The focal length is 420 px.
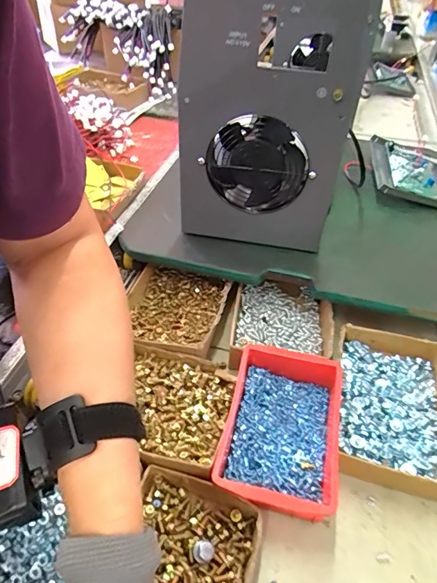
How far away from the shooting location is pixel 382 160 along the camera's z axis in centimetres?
86.4

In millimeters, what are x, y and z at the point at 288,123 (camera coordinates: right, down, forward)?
(94, -226, 561)

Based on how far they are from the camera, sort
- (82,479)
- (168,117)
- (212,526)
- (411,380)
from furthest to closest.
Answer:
(168,117) > (411,380) > (212,526) > (82,479)

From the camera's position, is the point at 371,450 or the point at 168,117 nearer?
the point at 371,450

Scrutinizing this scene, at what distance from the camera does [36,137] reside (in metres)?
0.24

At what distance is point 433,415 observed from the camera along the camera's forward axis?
0.54 meters

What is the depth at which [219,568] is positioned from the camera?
421mm

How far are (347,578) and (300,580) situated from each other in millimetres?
49

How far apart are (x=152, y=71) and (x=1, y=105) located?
1.06 metres

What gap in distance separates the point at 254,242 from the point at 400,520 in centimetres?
44.0

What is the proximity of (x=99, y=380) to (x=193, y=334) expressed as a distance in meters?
0.37

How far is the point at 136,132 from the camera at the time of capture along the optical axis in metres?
1.05

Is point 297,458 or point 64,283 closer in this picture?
point 64,283

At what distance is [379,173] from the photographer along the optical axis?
2.710 ft

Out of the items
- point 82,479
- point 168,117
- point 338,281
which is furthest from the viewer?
point 168,117

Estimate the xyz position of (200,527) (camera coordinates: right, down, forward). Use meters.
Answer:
(-0.019, 0.255, 0.450)

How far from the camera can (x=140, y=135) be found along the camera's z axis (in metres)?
1.04

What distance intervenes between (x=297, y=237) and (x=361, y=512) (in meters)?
0.40

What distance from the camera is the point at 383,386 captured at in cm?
57.9

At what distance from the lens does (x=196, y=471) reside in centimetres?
46.4

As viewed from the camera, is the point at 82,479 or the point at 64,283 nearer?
the point at 82,479

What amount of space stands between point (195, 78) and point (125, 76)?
0.72 metres

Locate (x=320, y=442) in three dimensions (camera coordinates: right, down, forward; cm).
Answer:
(12.9, 19.1, 52.7)
